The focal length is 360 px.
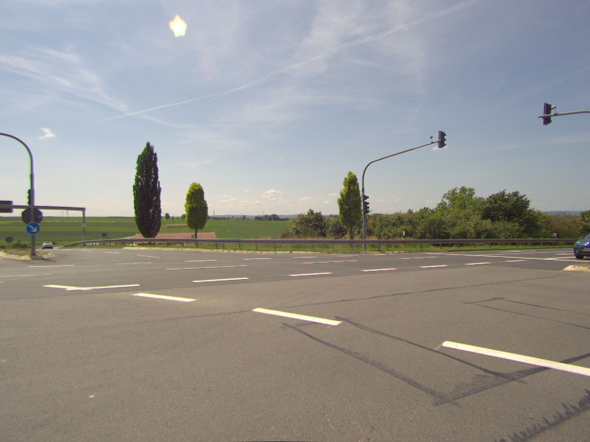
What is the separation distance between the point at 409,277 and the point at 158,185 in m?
36.5

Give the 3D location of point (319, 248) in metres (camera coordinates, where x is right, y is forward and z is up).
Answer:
(1.67, 24.70, -1.77)

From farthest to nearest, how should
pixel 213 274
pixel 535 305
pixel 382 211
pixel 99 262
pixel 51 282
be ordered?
pixel 382 211, pixel 99 262, pixel 213 274, pixel 51 282, pixel 535 305

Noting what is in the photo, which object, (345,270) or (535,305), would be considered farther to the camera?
(345,270)

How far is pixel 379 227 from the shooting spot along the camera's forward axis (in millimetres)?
35755

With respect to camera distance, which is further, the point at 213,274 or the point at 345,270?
the point at 345,270

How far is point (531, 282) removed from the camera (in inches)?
375

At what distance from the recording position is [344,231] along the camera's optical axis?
36683mm

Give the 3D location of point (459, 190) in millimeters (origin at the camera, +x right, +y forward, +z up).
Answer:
(25161, 57052, 4519)

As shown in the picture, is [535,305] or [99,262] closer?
[535,305]

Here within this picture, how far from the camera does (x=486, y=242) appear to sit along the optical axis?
31.2 metres

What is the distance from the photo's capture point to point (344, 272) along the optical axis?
38.1 feet

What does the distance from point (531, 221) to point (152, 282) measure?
4281 cm

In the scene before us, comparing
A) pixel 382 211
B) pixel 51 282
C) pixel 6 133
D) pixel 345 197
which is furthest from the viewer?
pixel 382 211

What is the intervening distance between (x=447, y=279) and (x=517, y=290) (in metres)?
1.97

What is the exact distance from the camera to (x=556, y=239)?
37.8 metres

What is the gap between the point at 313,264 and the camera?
14374 millimetres

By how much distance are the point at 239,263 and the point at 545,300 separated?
33.3 ft

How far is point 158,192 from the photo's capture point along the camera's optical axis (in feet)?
135

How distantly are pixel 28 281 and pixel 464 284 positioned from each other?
1095cm

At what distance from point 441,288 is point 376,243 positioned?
17.0 metres

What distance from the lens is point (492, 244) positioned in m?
31.5

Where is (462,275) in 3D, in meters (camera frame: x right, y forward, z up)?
(4.86, 10.82, -1.53)
